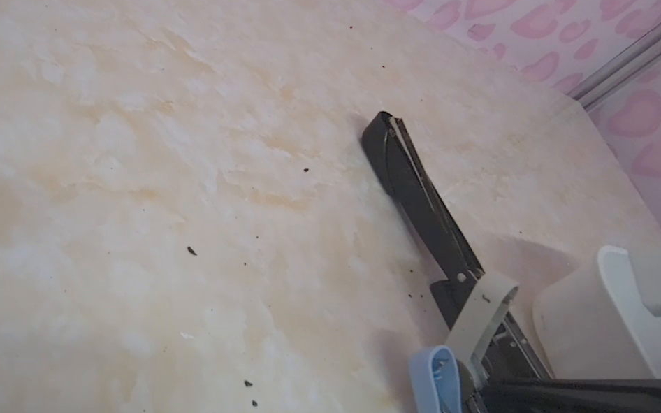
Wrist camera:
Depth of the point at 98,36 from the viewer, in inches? About 11.7 in.
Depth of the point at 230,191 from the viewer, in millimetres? About 299 mm.
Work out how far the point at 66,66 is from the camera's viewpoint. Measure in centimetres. About 26.5 cm.
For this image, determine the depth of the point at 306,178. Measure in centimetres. About 35.7 cm.
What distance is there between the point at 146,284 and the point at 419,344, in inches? About 7.6 in.
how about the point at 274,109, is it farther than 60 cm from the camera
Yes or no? No.
